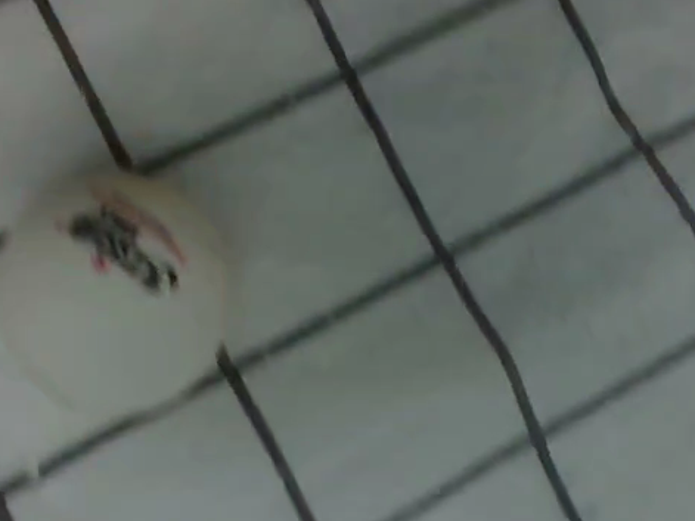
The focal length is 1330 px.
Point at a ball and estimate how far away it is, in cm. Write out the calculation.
Pixel: (115, 272)
Edge pixels: (86, 179), (139, 409)
Span in the image = sqrt((139 - 86)**2 + (409 - 179)**2) = 236 px
Physical span ~ 3.9 cm
Distance = focal length * physical span / span in the image = 1330 * 3.9 / 236 = 22.0 cm
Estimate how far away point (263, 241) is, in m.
0.256
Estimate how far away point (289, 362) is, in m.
0.254
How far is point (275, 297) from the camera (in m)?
0.255
